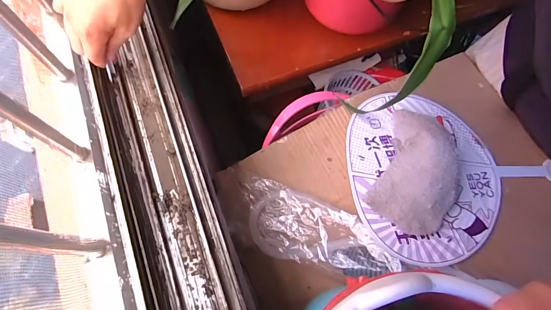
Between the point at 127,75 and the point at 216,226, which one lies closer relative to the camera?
the point at 216,226

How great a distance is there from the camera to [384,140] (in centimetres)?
49.9

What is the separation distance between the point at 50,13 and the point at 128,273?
1.363 feet

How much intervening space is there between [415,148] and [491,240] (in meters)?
0.18

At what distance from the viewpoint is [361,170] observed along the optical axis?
47.3cm

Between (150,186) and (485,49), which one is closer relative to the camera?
(150,186)

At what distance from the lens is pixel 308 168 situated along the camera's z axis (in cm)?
55.6

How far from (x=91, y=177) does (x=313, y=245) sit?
349 mm

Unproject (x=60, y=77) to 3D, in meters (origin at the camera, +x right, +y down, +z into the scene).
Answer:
(-0.296, -0.107, 0.433)

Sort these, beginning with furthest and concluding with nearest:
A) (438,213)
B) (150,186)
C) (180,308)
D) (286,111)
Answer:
(286,111) > (438,213) > (150,186) > (180,308)

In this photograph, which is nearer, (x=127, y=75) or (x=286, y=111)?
(x=127, y=75)

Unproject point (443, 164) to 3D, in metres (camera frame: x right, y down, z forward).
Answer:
(0.227, 0.013, 0.426)

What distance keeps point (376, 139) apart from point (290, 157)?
0.495 ft

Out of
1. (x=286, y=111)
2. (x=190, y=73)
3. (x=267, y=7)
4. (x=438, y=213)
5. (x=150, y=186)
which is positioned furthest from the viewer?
(x=190, y=73)

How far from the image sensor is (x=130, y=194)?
0.36 meters

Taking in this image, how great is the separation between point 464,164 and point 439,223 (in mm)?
122

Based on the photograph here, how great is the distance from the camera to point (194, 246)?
36.6 cm

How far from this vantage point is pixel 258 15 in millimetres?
638

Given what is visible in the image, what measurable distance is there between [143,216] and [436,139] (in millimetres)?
396

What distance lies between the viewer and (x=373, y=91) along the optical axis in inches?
21.43

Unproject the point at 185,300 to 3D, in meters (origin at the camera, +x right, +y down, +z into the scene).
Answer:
(-0.099, 0.159, 0.345)

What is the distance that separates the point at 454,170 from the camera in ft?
1.44

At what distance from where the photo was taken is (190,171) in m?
0.39
